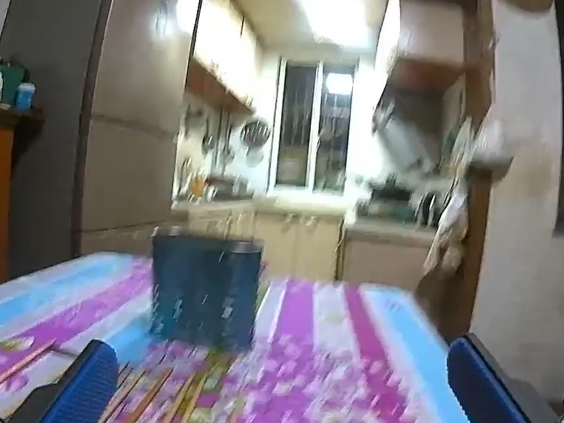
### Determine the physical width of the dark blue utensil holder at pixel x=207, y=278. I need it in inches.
5.4in

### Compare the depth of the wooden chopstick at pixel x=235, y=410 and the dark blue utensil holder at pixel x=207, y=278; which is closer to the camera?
the wooden chopstick

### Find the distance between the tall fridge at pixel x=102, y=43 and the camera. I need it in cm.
101.6cm

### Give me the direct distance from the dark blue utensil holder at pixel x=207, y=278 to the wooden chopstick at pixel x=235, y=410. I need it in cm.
18.0cm

